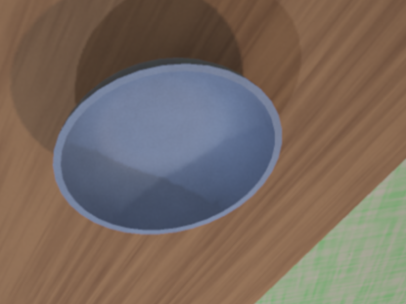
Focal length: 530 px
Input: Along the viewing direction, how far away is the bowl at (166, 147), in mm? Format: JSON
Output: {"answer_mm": 248}
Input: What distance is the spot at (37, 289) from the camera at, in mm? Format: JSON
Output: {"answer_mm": 310}
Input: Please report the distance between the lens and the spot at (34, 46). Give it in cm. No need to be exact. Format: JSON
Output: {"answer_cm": 20}
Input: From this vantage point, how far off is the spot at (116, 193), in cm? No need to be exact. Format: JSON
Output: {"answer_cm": 25}
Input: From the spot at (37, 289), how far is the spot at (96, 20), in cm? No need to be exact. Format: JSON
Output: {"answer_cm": 18}
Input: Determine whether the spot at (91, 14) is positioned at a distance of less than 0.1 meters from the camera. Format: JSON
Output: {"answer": false}
